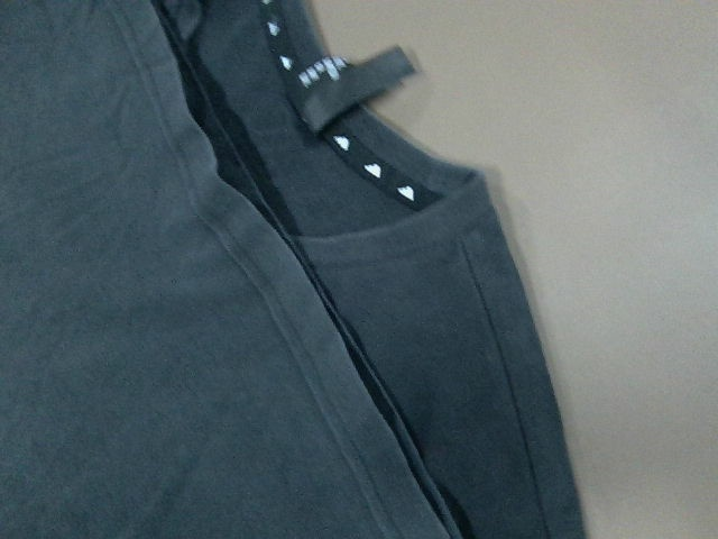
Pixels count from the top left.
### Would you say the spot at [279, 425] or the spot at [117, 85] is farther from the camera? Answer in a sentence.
Comparing the spot at [279, 425] with the spot at [117, 85], the object at greater depth is the spot at [117, 85].

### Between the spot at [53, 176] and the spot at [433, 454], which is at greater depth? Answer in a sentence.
Out of the spot at [53, 176] and the spot at [433, 454], the one further from the camera is the spot at [53, 176].

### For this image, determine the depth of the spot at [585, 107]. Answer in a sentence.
The spot at [585, 107] sits 8.4 in from the camera.

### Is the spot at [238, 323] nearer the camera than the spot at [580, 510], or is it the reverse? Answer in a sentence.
Comparing how far the spot at [238, 323] and the spot at [580, 510] are from the camera, the nearer is the spot at [580, 510].

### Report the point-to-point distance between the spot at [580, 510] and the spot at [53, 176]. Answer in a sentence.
The segment joining the spot at [580, 510] and the spot at [53, 176] has a length of 11.3 in.

